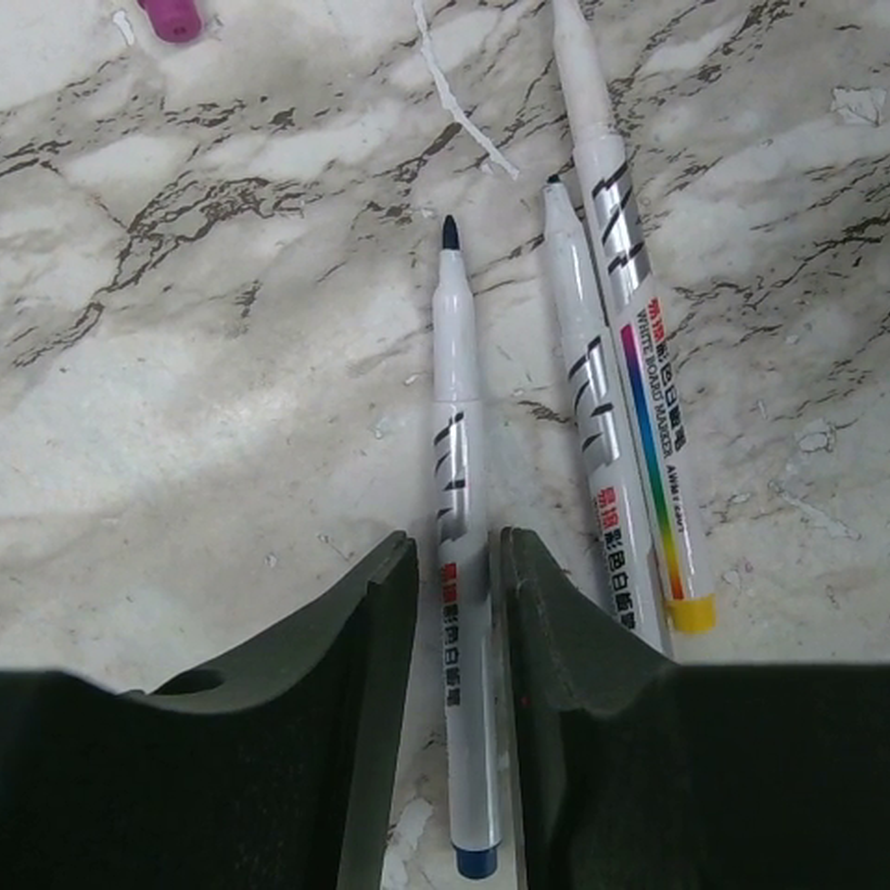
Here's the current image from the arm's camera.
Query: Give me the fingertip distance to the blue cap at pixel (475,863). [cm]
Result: 6.8
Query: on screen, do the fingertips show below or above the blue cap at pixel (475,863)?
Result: above
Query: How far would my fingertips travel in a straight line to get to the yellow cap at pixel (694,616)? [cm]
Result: 5.0
